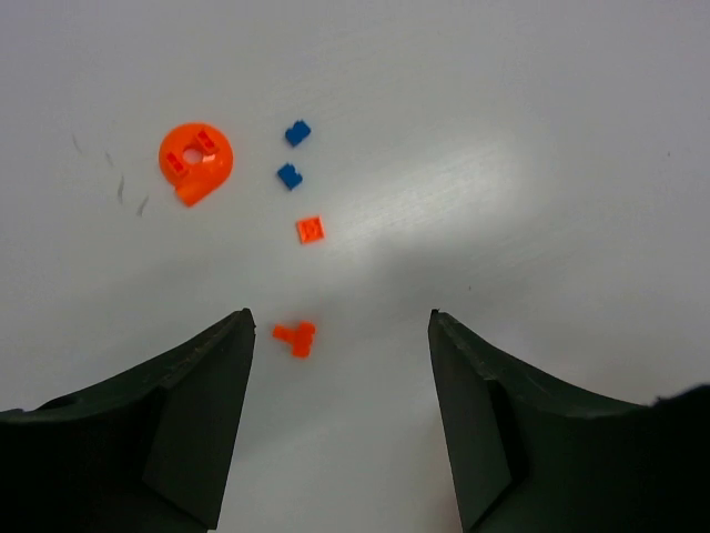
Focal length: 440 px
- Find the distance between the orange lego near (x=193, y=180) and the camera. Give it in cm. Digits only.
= 28.3
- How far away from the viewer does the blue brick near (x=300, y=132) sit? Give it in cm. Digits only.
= 29.2
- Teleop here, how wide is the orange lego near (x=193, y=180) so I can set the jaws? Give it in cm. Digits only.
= 4.7
